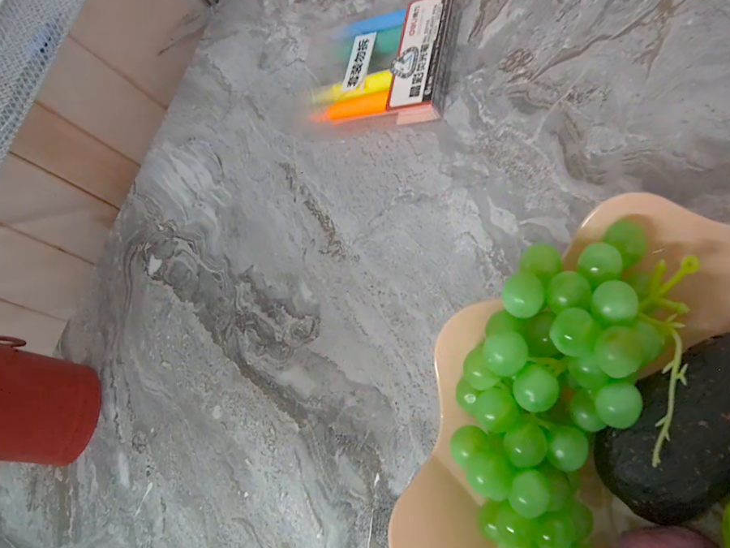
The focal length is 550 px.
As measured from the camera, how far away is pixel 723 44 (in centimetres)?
30.5

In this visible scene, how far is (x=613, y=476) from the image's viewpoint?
0.22 meters

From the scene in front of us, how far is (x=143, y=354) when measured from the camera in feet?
1.68

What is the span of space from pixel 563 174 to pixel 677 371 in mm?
155

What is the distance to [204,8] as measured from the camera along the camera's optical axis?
67.2 centimetres

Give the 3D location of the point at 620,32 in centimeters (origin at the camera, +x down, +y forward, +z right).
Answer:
(-14.3, 34.5, 16.3)

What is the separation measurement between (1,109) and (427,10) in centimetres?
35.0

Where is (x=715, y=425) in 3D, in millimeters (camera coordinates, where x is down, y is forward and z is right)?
(56, 199, 137)

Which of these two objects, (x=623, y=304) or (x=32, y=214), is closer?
(x=623, y=304)

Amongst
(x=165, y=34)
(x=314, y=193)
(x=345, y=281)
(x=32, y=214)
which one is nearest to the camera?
(x=345, y=281)

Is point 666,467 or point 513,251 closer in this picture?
point 666,467

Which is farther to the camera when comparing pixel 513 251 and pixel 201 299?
pixel 201 299

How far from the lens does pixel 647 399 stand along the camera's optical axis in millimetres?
214

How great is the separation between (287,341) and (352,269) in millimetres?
72

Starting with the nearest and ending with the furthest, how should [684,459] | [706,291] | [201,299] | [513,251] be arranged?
[684,459] → [706,291] → [513,251] → [201,299]

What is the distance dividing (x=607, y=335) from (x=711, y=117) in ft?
0.56

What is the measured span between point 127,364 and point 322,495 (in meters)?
0.26

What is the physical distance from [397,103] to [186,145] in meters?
0.27

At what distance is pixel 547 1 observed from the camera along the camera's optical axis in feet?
1.27

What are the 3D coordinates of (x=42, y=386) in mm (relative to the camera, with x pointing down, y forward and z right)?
(93, 492, -277)

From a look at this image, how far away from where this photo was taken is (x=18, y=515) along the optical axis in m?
0.54

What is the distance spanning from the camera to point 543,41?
0.38 m

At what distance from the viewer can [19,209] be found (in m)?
0.61
